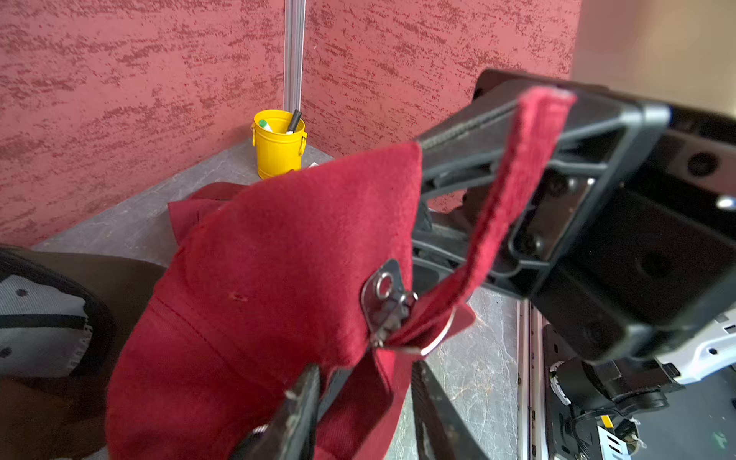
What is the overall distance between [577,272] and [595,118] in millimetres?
49

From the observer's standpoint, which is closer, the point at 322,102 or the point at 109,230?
the point at 109,230

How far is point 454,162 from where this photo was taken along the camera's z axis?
7.5cm

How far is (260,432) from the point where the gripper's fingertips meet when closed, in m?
0.04

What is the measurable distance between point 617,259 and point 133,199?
2.010ft

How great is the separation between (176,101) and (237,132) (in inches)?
6.23

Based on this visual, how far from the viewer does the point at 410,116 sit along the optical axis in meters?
0.61

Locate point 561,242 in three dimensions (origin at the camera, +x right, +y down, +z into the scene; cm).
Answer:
(6.4, 0.4, 8.5)

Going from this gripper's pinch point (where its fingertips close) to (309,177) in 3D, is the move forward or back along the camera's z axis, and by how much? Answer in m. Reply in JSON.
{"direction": "back", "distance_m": 0.021}

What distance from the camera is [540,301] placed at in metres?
0.10

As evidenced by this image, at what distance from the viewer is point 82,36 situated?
0.32m

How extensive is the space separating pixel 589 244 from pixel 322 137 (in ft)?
2.43

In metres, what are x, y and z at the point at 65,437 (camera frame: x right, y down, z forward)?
(-0.190, 0.124, 0.163)

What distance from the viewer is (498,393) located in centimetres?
38.4

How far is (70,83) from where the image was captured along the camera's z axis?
1.071 feet

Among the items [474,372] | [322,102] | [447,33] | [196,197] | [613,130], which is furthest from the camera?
[322,102]

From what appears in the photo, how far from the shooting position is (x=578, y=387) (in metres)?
0.36

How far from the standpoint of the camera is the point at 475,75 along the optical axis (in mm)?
511

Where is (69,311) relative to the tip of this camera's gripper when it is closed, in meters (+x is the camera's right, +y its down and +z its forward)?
(-0.357, 0.044, 0.217)

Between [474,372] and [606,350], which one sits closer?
[606,350]

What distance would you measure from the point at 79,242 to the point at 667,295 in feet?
1.95

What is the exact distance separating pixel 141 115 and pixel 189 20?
0.16 meters

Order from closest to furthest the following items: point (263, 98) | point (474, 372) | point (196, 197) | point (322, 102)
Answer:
1. point (474, 372)
2. point (196, 197)
3. point (263, 98)
4. point (322, 102)

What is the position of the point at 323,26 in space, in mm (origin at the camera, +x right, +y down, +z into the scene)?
(-95, -433, 592)

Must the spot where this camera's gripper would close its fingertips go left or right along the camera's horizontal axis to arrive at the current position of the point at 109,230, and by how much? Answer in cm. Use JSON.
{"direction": "left", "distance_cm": 39.9}

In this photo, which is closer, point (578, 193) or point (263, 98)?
point (578, 193)

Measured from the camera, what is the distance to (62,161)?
1.161 feet
